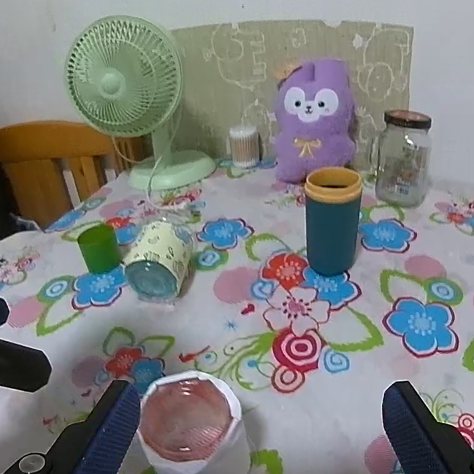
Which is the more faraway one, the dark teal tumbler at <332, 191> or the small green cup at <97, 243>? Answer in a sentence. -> As for the dark teal tumbler at <332, 191> and the small green cup at <97, 243>, the farther away is the small green cup.
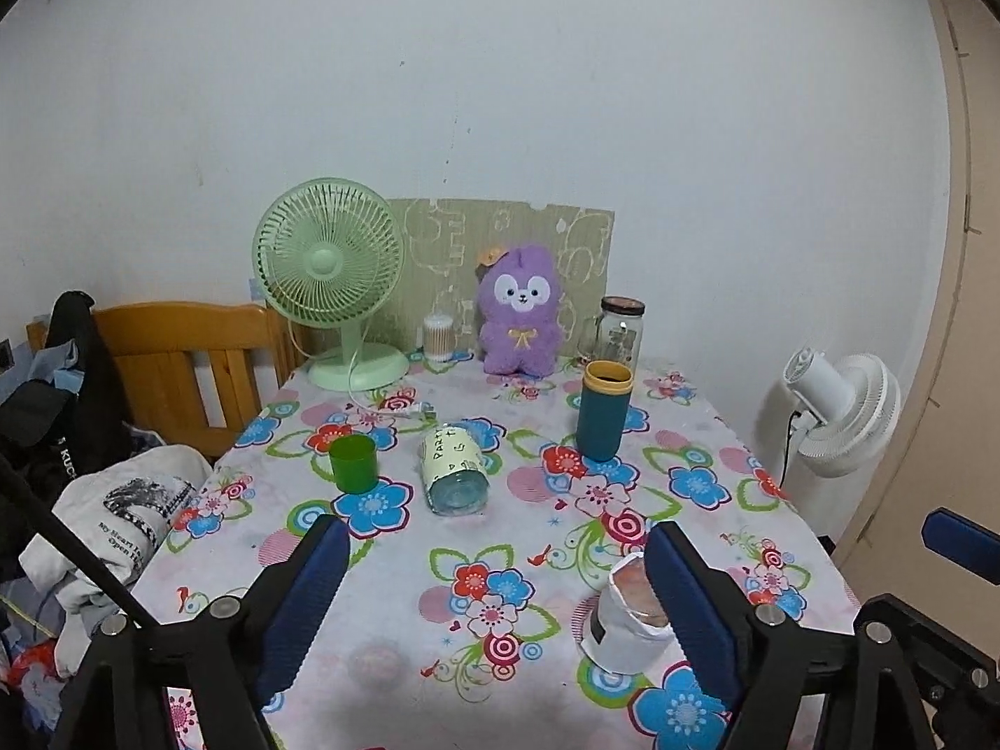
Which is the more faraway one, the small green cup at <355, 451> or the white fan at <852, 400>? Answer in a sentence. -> As for the small green cup at <355, 451> and the white fan at <852, 400>, the farther away is the white fan.
